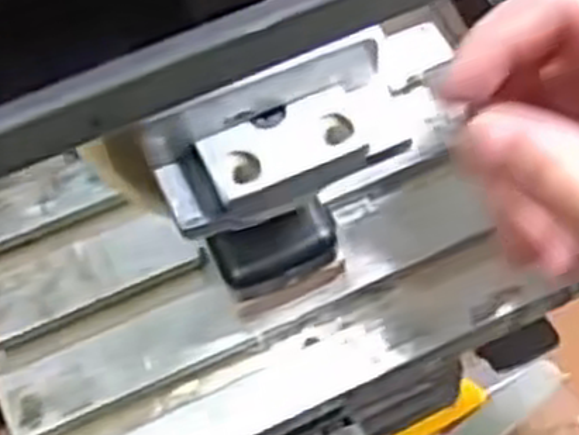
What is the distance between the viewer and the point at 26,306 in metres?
0.358

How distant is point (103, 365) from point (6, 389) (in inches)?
1.21

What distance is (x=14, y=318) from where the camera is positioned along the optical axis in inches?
13.96

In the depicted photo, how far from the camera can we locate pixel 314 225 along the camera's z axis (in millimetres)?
327

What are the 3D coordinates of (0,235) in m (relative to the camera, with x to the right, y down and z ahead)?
(-0.097, 0.007, 0.374)

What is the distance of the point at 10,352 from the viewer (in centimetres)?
36.4

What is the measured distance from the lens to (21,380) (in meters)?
0.346

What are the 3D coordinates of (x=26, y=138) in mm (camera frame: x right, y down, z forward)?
(-33, -10, 141)

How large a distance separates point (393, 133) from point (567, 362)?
24.8cm

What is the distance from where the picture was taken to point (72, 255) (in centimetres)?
36.8

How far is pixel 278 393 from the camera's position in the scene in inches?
13.38

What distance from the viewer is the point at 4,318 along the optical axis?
0.355m

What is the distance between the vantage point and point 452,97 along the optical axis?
11.89 inches

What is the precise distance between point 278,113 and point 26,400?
137 mm

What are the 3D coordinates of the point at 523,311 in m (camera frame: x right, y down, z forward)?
(0.078, 0.032, 0.346)

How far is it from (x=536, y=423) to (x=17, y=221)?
11.96 inches

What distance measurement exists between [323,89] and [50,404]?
0.143 metres
